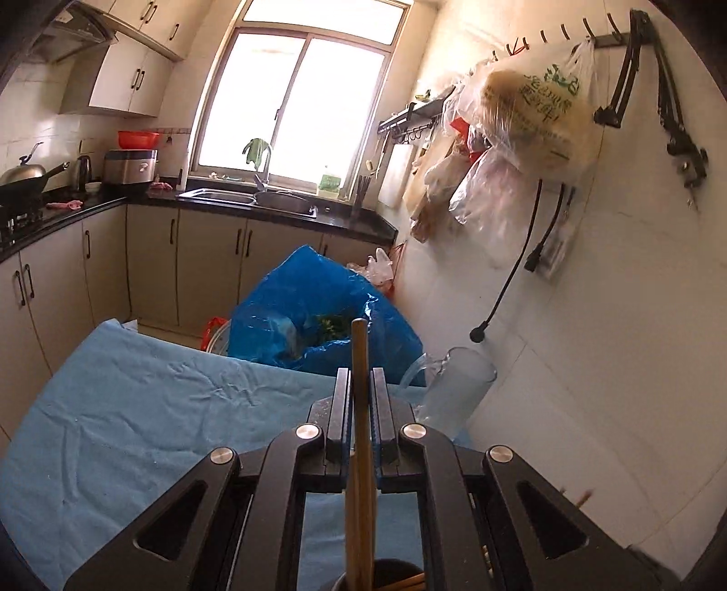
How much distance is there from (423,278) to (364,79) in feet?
4.907

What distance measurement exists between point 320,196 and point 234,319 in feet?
4.481

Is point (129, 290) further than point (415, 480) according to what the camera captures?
Yes

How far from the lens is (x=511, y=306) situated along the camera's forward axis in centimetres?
53.3

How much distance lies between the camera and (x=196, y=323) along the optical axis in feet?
4.508

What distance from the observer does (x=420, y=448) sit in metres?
0.076

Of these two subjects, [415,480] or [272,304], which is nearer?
[415,480]

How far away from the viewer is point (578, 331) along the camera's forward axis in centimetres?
35.8

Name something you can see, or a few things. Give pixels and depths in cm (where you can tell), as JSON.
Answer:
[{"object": "dark cup", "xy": [386, 575]}, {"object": "blue plastic bag", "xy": [314, 313], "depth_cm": 72.5}, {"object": "blue cloth", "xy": [136, 409], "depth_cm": 26.9}, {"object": "wooden chopstick", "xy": [359, 436], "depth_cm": 11.9}]

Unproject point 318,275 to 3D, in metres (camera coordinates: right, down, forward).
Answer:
(-0.103, -0.070, 0.675)

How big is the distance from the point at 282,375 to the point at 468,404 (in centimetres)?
29.4

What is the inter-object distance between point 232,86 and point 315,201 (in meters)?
1.077

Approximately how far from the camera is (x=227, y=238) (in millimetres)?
1200

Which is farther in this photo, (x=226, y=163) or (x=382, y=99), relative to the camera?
(x=226, y=163)

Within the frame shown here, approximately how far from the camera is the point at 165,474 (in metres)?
0.217

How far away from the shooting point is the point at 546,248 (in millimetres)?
438

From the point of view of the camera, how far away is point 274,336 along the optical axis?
64.1 cm

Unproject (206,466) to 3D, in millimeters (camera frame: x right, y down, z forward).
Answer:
(-45, 47, 62)
